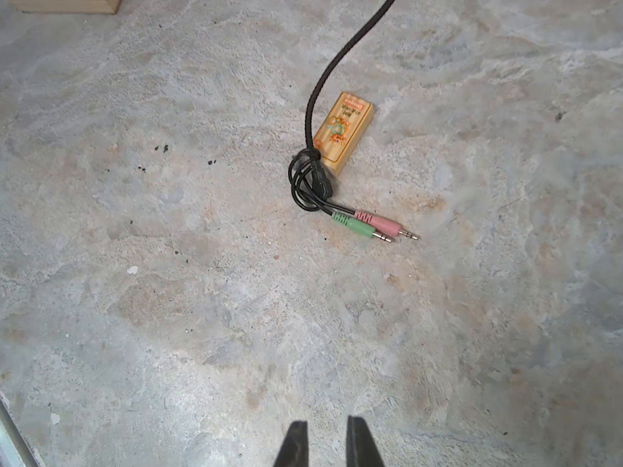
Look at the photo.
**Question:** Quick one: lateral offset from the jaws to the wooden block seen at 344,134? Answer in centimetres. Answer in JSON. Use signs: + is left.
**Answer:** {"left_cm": -1.7}

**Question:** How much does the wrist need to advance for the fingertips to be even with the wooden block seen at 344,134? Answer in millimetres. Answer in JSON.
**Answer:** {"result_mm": 210}

